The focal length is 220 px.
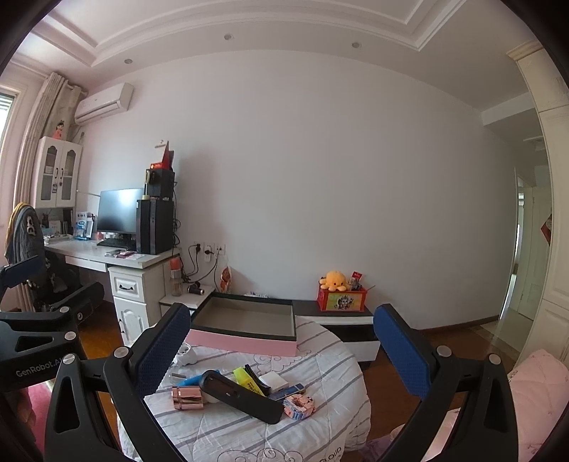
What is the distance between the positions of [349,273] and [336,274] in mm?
243

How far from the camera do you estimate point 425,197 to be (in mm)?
1594

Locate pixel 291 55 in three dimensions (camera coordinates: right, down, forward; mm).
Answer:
(99, -1713, 1449)

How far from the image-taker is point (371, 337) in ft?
4.357

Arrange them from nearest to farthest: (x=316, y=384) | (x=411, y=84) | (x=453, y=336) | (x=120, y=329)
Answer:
1. (x=316, y=384)
2. (x=120, y=329)
3. (x=411, y=84)
4. (x=453, y=336)

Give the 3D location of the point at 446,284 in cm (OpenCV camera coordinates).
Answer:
(164.2, 40.1, 168.3)

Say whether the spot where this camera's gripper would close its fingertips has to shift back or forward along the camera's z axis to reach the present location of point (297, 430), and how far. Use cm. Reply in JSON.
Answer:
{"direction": "forward", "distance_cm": 13.0}

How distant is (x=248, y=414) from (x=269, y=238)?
54.34 inches

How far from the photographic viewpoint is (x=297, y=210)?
161.0 centimetres

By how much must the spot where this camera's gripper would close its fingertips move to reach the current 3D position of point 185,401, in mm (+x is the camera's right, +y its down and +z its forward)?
(-161, 228, 142)

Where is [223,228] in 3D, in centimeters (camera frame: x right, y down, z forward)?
(-43.2, -11.5, 162.1)

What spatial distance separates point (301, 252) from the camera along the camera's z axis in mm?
1644

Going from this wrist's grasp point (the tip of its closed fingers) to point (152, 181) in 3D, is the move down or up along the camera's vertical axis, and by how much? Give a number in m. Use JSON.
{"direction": "up", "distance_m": 0.464}

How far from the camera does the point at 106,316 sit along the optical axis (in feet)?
5.024

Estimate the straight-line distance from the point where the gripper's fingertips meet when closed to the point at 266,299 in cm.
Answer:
61.0

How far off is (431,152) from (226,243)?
6.572ft

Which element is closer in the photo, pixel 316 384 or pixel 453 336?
pixel 316 384

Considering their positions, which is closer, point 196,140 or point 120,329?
point 120,329

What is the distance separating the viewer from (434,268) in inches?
65.52

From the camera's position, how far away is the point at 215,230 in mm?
1623

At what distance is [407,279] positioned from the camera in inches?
65.89

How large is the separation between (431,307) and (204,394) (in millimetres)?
2174

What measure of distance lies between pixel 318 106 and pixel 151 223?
1539 millimetres

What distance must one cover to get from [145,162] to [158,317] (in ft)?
4.255

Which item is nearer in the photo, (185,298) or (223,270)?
(185,298)

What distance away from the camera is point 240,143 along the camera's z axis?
1.551 meters

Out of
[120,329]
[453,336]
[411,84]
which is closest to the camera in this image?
[120,329]
